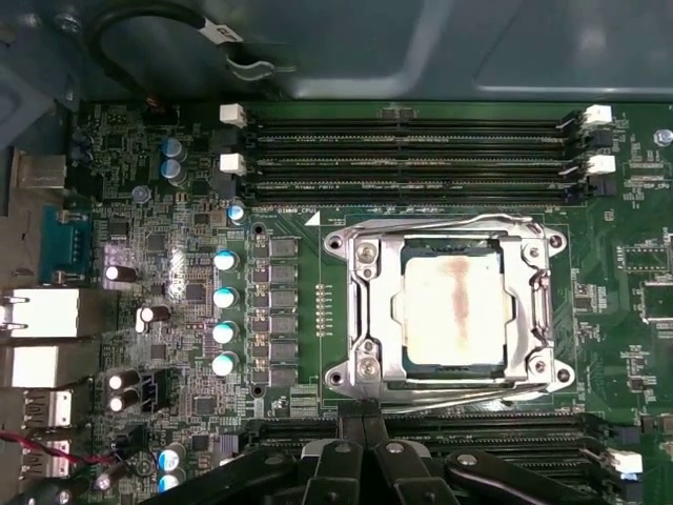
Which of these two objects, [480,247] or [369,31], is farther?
[480,247]

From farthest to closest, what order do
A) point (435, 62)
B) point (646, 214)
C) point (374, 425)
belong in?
1. point (646, 214)
2. point (435, 62)
3. point (374, 425)

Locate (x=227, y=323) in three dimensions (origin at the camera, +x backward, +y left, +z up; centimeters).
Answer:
(-16.5, 4.2, -2.6)

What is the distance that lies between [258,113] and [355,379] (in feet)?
0.389

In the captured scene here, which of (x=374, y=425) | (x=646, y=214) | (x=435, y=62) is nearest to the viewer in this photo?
(x=374, y=425)

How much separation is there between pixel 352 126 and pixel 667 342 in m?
0.162

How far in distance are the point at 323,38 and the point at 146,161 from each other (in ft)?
0.294

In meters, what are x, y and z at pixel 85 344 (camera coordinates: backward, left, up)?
(-0.158, 0.095, -0.033)

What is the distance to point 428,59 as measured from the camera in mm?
156

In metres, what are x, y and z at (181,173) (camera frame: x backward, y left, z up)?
(-0.170, 0.063, 0.034)

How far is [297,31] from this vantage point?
0.142 meters

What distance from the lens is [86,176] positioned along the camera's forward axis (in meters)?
0.165

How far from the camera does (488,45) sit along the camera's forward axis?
0.146 meters

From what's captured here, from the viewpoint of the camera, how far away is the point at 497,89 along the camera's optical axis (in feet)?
0.578

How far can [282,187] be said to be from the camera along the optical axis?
0.579ft

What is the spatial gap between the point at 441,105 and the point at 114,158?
14.2 centimetres

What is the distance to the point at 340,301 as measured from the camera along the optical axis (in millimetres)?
173

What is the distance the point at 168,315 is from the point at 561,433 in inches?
6.57

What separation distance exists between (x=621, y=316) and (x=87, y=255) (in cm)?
22.6

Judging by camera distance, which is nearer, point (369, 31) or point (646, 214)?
point (369, 31)

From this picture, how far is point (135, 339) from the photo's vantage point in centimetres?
17.0

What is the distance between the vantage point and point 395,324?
0.166m

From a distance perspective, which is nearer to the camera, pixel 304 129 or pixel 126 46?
pixel 126 46
